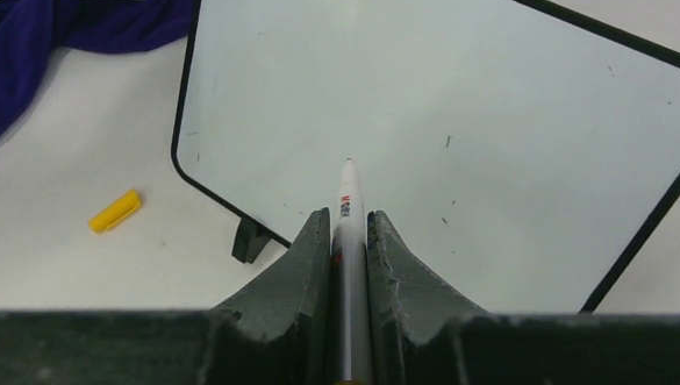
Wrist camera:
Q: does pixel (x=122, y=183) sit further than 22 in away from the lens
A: No
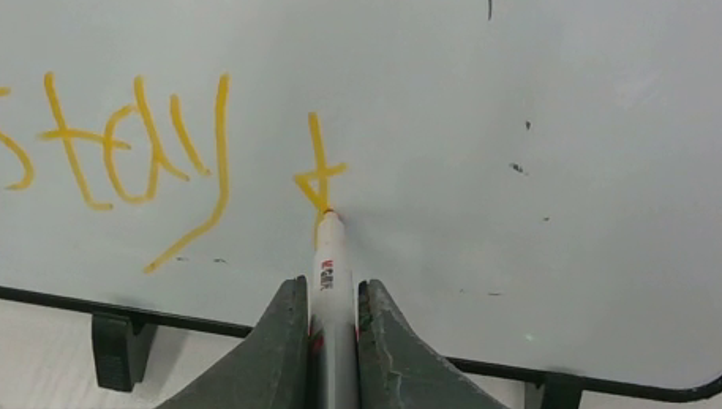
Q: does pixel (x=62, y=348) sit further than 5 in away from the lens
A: Yes
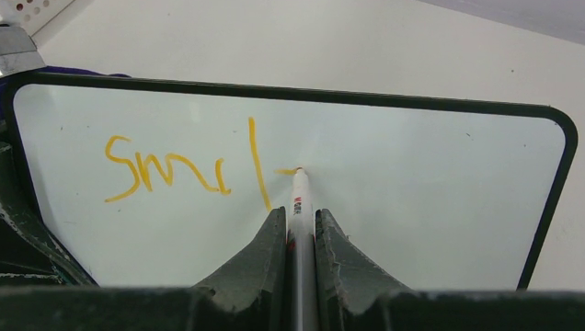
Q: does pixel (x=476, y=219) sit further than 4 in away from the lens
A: Yes
